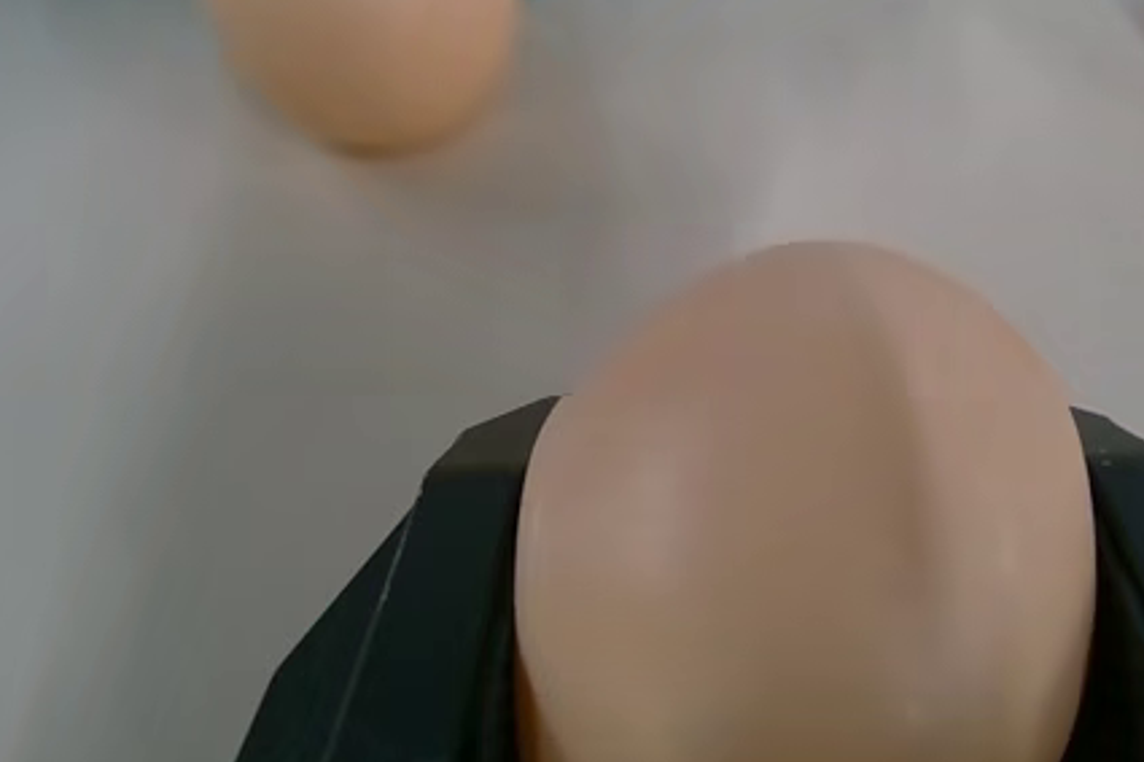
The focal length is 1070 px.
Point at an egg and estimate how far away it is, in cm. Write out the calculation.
Location: (803, 553)
Endpoints: (518, 613), (1091, 600)
Size in pixels = √((1091 − 518)² + (613 − 600)²) = 573 px
Actual size ≈ 3.6 cm
Distance = focal length × actual size / size in pixels = 1070 × 3.6 / 573 = 6.7 cm
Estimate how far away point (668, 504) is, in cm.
6.4
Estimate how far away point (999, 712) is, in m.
0.062
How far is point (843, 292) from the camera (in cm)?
7.2
